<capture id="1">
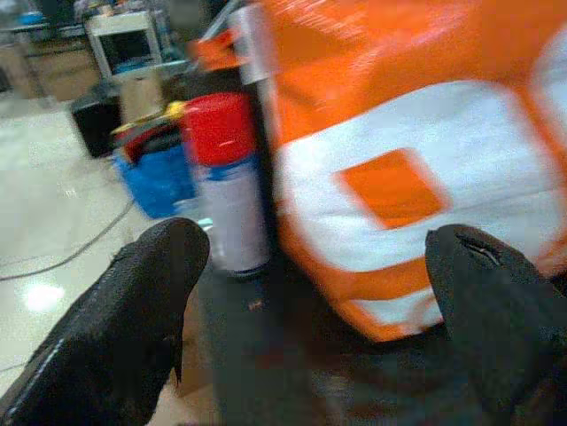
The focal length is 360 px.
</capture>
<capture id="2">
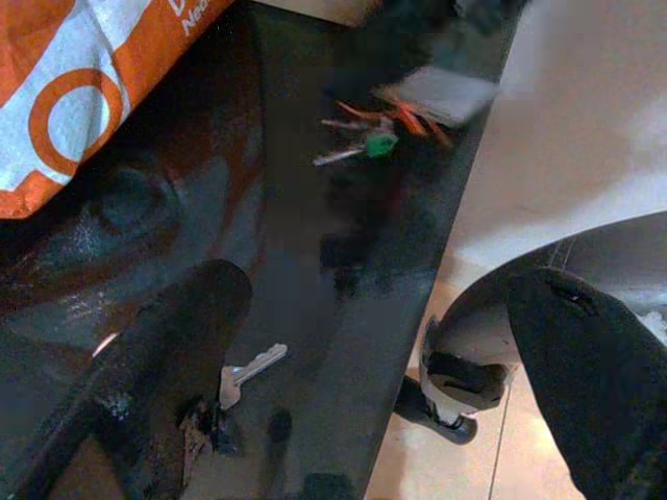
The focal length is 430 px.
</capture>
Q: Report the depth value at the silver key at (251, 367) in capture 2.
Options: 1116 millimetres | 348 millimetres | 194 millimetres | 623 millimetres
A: 194 millimetres
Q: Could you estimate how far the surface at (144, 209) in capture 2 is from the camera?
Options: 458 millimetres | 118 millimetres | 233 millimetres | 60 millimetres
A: 233 millimetres
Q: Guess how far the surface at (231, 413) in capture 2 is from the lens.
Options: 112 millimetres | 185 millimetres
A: 185 millimetres
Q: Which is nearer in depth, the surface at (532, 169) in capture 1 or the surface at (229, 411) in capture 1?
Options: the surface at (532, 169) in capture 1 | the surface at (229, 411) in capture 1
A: the surface at (532, 169) in capture 1
